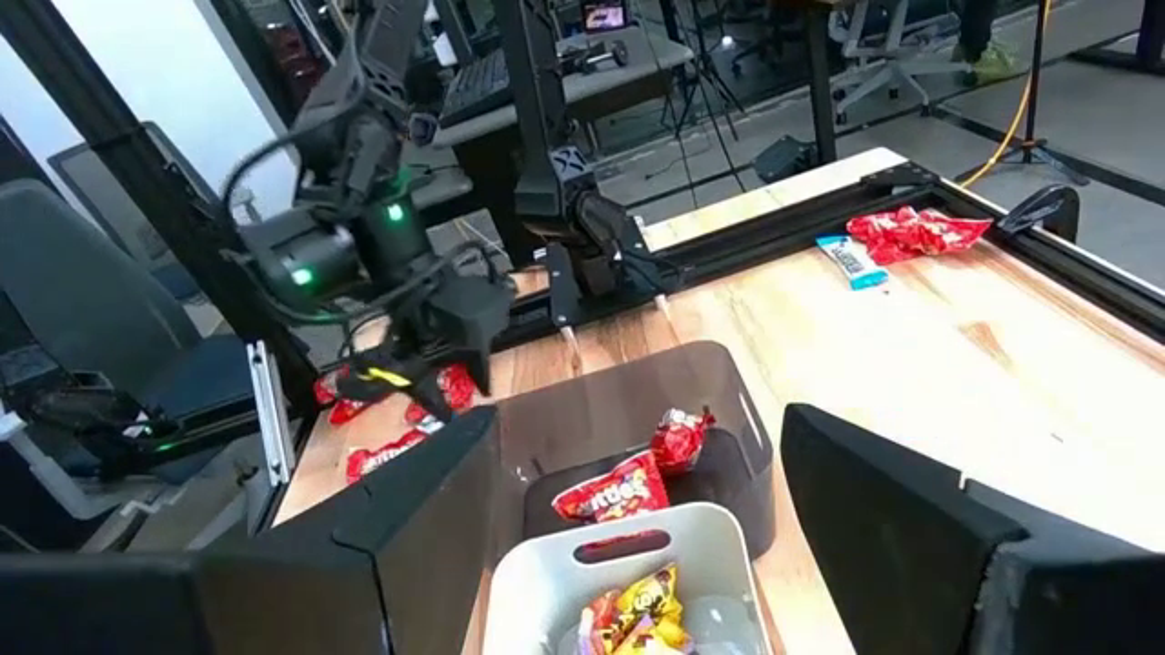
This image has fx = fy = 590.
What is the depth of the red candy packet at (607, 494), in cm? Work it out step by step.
True span ≈ 7.6 cm
Opposite edges: (558, 511), (660, 477)
Span in the image = √((660 - 558)² + (511 - 477)²) = 108 px
Depth = focal length · true span / span in the image = 590 · 7.6 / 108 = 41.5 cm
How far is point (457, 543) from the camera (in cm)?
8.1
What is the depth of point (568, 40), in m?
1.237
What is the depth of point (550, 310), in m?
0.672
